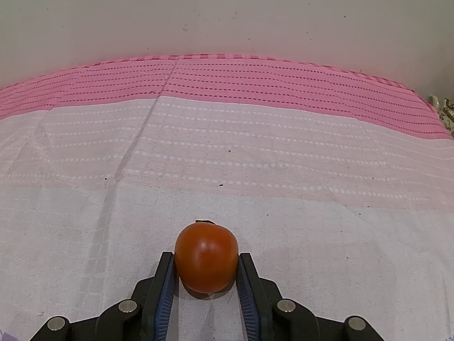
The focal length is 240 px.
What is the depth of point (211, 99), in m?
0.24
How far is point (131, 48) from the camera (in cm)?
32.4
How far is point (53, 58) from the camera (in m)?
0.32
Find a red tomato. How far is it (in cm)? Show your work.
Pixel: (207, 250)
Opposite edges: (200, 292), (210, 223)
Size in the image = √((210 - 200)² + (292 - 223)²) = 70 px
Actual size ≈ 3.3 cm
Distance from the camera = focal length · actual size / size in the image = 240 · 3.3 / 70 = 11.3 cm
